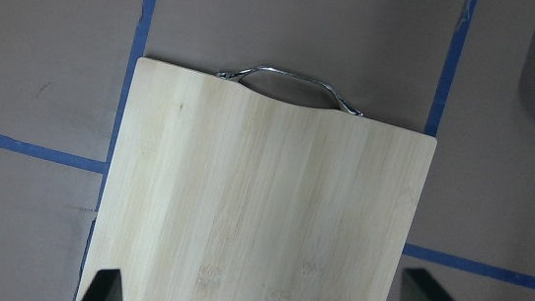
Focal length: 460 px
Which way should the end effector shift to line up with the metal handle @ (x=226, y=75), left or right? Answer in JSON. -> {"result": "left"}
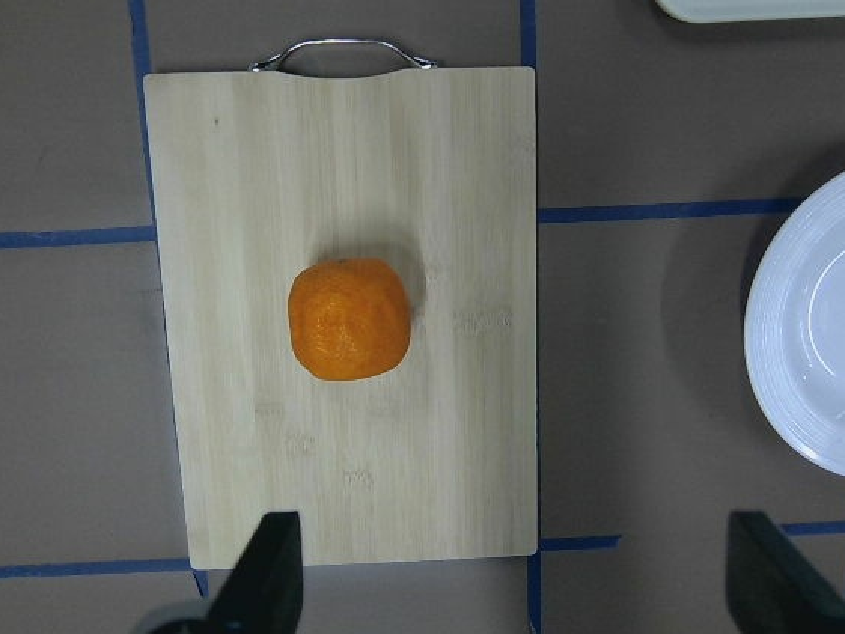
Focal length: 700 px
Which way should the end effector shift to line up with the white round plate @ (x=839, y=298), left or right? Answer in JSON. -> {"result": "right"}
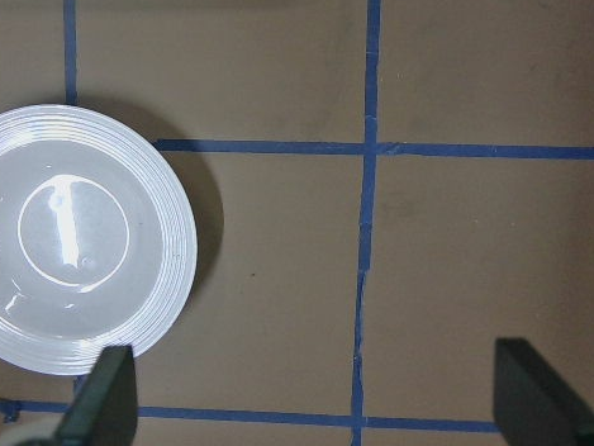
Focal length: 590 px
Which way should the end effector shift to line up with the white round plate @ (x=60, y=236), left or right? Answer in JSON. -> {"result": "left"}
